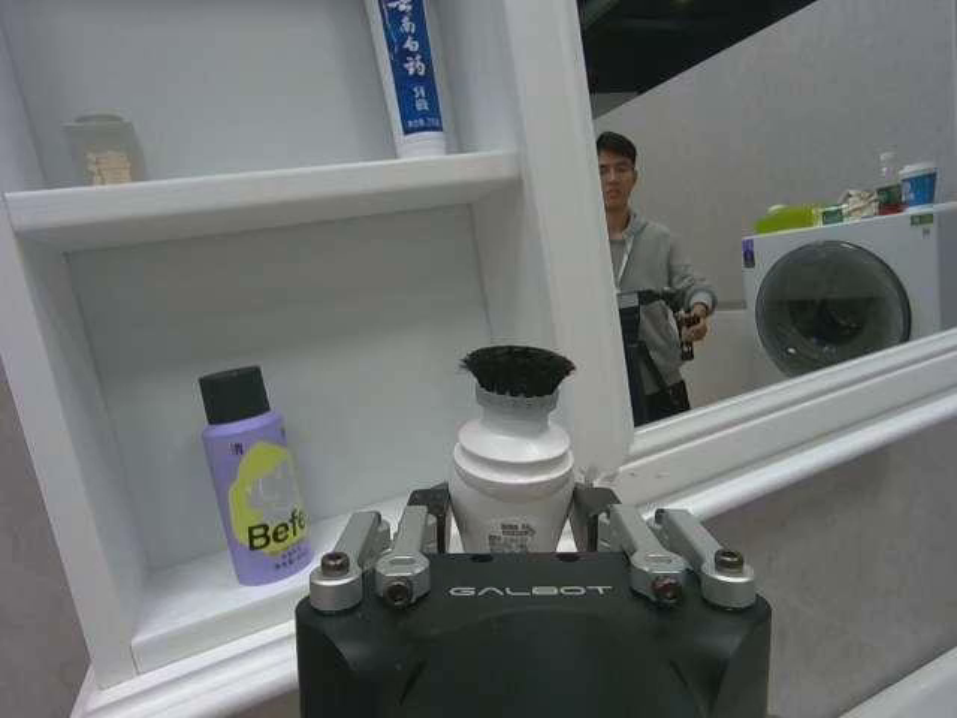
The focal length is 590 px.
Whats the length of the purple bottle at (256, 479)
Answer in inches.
4.8 inches.
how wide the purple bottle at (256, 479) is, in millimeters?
44 millimeters.
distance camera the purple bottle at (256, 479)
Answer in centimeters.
32.8 centimeters.
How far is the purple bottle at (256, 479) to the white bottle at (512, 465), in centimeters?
20.1 centimeters.
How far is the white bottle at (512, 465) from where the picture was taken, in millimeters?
181 millimeters.
